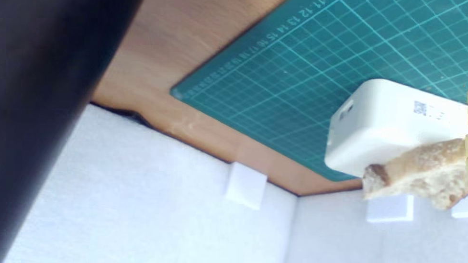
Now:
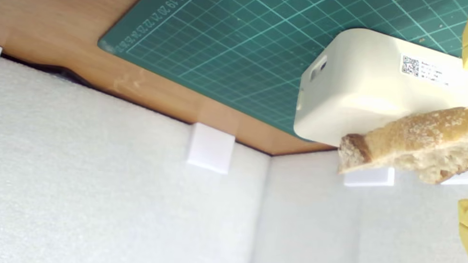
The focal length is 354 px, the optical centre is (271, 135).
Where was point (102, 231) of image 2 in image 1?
[151, 254]
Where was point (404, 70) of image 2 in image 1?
[415, 110]
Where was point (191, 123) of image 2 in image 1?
[230, 162]
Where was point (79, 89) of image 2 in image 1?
[144, 129]
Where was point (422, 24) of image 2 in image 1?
[428, 76]
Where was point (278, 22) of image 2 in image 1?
[316, 74]
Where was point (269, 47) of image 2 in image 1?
[306, 94]
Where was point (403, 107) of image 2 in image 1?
[415, 140]
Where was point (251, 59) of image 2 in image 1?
[291, 104]
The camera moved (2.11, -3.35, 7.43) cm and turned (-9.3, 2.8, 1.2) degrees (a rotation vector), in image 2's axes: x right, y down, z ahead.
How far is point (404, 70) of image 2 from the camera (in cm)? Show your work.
Same point in image 1: (415, 110)
Lens distortion: small
With the camera's turn undone = (415, 110) rotated by (9.3, -2.8, -1.2) degrees = (397, 49)
Shift in y = 49 - 70 = -21 px
Pixels from centre = 49 - 135 = -86 px
Depth = (focal length * move down - pixels from centre * move ahead) / shift = (354 * (-3.35) - (-86) * 7.43) / (-21) = (-1185.9 - (-638.98)) / (-21) = -546.92 / (-21) = 26.0 cm
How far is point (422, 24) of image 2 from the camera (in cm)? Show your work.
Same point in image 1: (428, 76)
Lens distortion: small
With the camera's turn undone = (428, 76) rotated by (9.3, -2.8, -1.2) degrees = (412, 13)
Shift in y = 13 - 24 = -11 px
Pixels from centre = 13 - 135 = -122 px
Depth = (focal length * move down - pixels from centre * move ahead) / shift = (354 * (-3.35) - (-122) * 7.43) / (-11) = (-1185.9 - (-906.46)) / (-11) = -279.44 / (-11) = 25.4 cm
